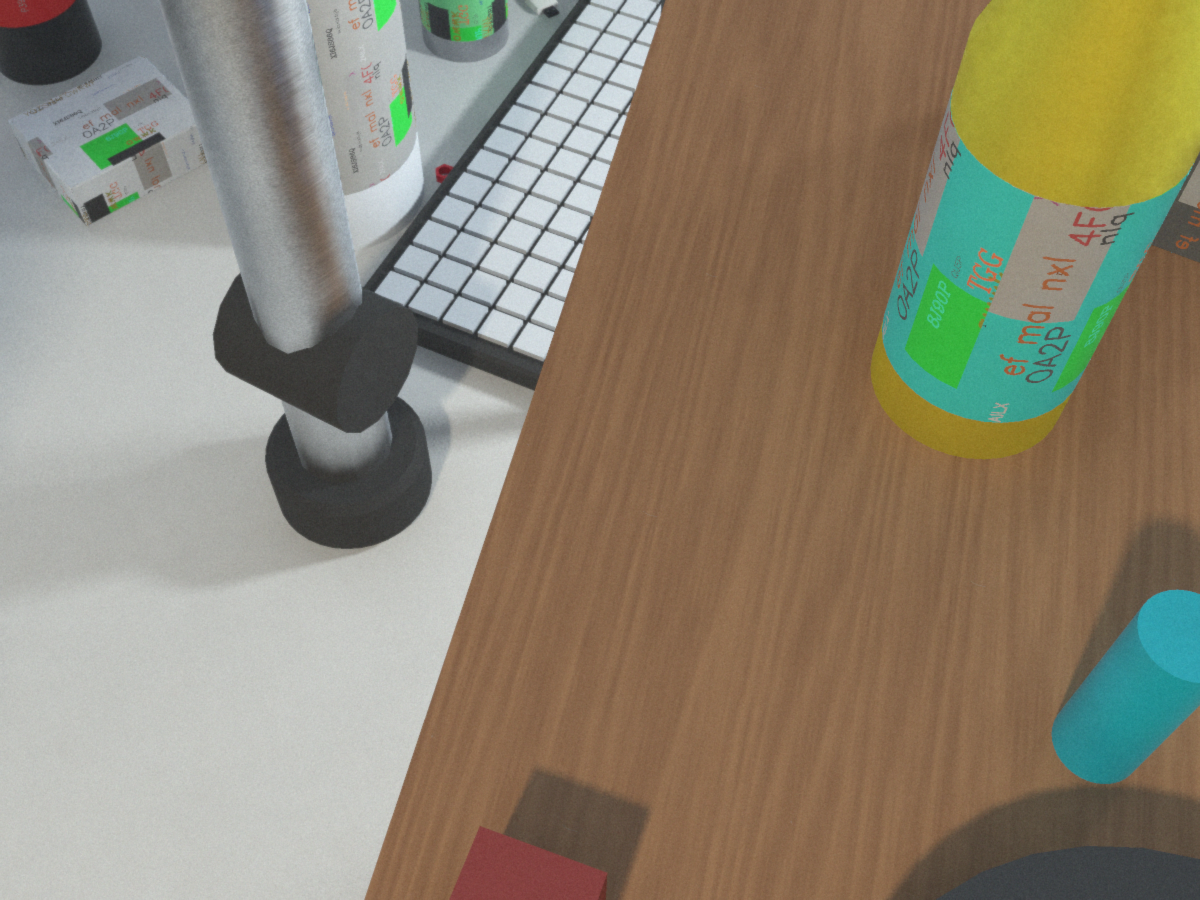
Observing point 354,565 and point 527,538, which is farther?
point 354,565

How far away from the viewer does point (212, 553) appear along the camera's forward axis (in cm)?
57.6

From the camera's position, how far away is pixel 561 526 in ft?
0.964

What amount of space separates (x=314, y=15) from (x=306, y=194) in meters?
0.170

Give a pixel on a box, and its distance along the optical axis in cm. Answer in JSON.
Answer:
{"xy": [111, 139], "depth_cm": 68.1}

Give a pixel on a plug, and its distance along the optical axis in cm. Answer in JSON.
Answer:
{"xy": [544, 7], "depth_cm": 78.0}

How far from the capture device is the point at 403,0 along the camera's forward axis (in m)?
0.789

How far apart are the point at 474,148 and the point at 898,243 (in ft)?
1.310

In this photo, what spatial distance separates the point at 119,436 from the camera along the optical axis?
610 mm

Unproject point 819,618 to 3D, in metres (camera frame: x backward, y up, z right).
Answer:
(-0.282, -0.036, 0.047)

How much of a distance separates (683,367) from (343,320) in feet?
0.648

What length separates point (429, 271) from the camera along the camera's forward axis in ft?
2.134

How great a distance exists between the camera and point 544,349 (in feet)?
2.036

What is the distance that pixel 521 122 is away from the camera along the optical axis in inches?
27.83

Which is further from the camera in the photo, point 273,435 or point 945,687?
point 273,435

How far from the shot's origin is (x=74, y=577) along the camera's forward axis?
56.9 centimetres

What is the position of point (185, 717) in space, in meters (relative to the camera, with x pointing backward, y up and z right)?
(-0.534, -0.109, -0.169)

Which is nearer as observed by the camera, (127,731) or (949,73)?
(949,73)

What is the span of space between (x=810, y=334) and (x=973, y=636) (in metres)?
0.087
